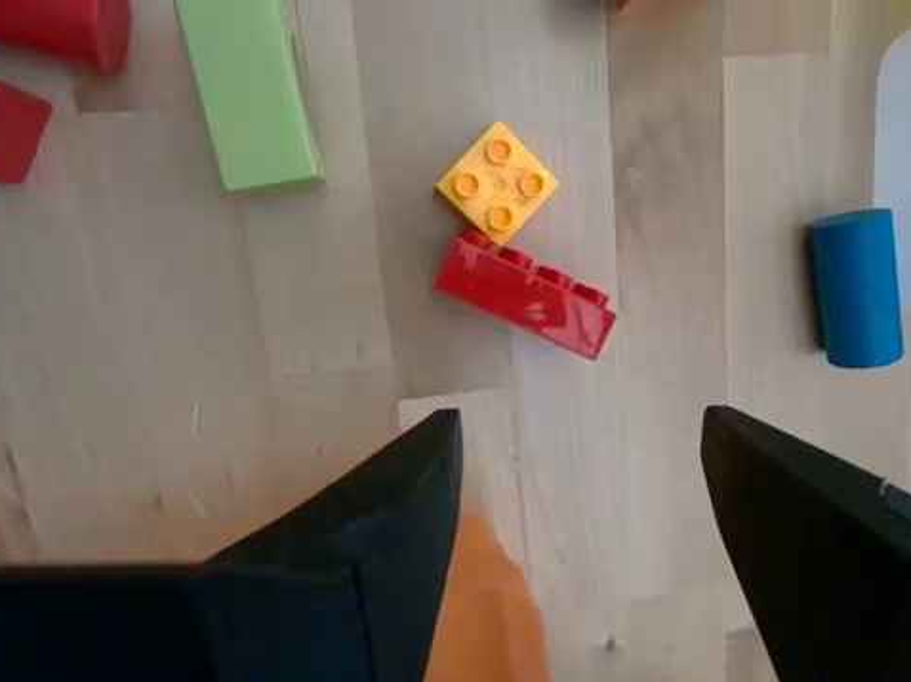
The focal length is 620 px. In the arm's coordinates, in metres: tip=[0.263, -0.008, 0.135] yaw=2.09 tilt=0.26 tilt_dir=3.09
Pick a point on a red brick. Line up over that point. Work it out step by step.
Red brick: pixel (525, 298)
Where the gripper would land: (499, 340)
Offset right in the picture ≈ 0.006 m
Offset up in the picture ≈ 0.020 m
Picture right, in the arm's axes = (cos(yaw), sin(yaw)) = (cos(2.09), sin(2.09)) = (-0.496, 0.868)
Picture up, in the arm's axes = (-sin(yaw), cos(yaw)) = (-0.868, -0.496)
Move = offset right · picture right + offset up · picture up = 0.006 · (-0.496, 0.868) + 0.020 · (-0.868, -0.496) = (-0.020, -0.005) m
Goal = tip + move = (0.263, -0.008) + (-0.020, -0.005) = (0.243, -0.013) m
Distance to move = √((-0.020)² + (-0.005)²) = 0.021 m
Lined up already (within 0.02 m)? 0.021 ≥ 0.02, so no
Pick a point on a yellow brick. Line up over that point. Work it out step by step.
Yellow brick: pixel (496, 181)
Where the gripper would land: (499, 340)
Offset right in the picture ≈ -0.003 m
Offset up in the picture ≈ 0.059 m
Picture right, in the arm's axes = (cos(yaw), sin(yaw)) = (cos(2.09), sin(2.09)) = (-0.496, 0.868)
Picture up, in the arm's axes = (-sin(yaw), cos(yaw)) = (-0.868, -0.496)
Move = offset right · picture right + offset up · picture up = -0.003 · (-0.496, 0.868) + 0.059 · (-0.868, -0.496) = (-0.050, -0.032) m
Goal = tip + move = (0.263, -0.008) + (-0.050, -0.032) = (0.213, -0.040) m
Distance to move = √((-0.050)² + (-0.032)²) = 0.059 m
Lined up already (within 0.02 m)? 0.059 ≥ 0.02, so no
